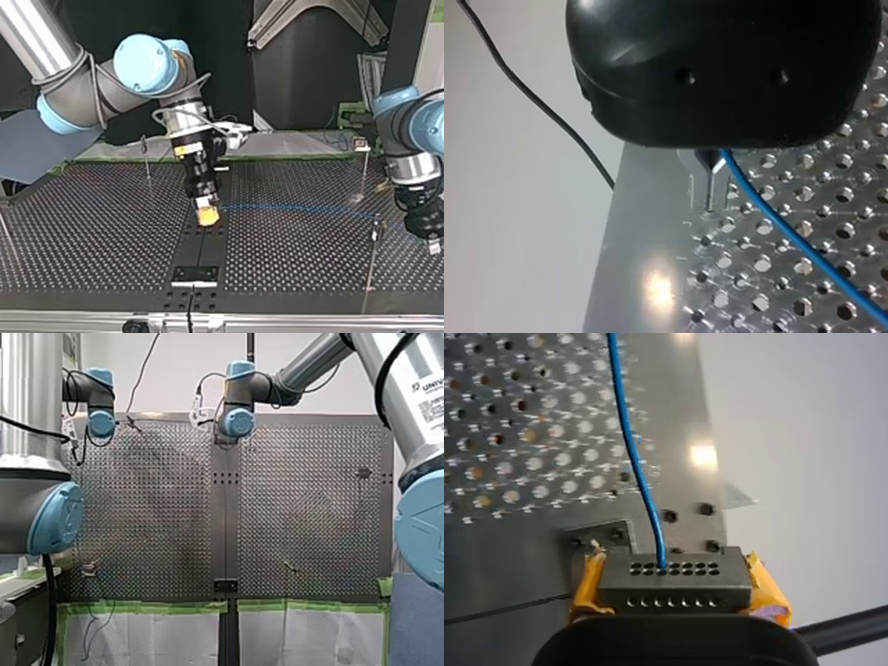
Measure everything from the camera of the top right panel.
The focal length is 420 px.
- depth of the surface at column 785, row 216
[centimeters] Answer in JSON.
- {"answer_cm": 22.5}
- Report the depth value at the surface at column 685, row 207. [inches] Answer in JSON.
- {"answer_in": 9.6}
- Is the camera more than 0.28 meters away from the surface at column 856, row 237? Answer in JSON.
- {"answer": false}
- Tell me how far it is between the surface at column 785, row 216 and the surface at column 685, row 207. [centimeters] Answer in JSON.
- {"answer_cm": 5.7}
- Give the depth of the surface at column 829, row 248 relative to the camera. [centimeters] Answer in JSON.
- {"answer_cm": 21.2}
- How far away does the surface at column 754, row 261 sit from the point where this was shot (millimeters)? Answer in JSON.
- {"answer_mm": 218}
